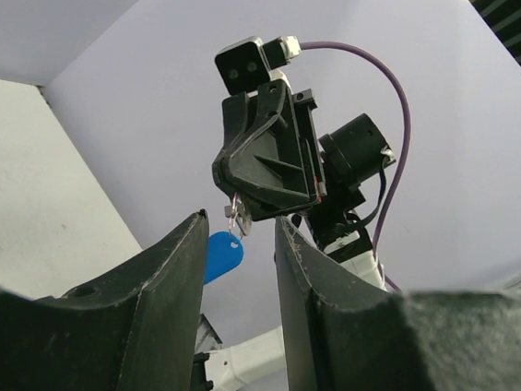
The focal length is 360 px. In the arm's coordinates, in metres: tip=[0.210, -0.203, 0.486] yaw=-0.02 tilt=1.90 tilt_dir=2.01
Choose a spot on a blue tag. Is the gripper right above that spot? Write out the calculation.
Blue tag: at (226, 249)
Going straight down, the gripper lands: left of the picture
Gap right in the picture ≈ 0.021 m
Gap up in the picture ≈ 0.036 m
Picture right, in the arm's axes = (cos(yaw), sin(yaw)) = (cos(-0.02), sin(-0.02)) = (1.000, -0.020)
Picture up, in the arm's axes = (-sin(yaw), cos(yaw)) = (0.020, 1.000)
Move = gap right * picture right + gap up * picture up = 0.021 * (1.000, -0.020) + 0.036 * (0.020, 1.000) = (0.022, 0.036) m
Target = tip + move = (0.210, -0.203) + (0.022, 0.036) = (0.232, -0.167) m
Length of the move = sqrt(0.022^2 + 0.036^2) = 0.042 m
Lined up (within 0.02 m)? 0.042 >= 0.02, so no
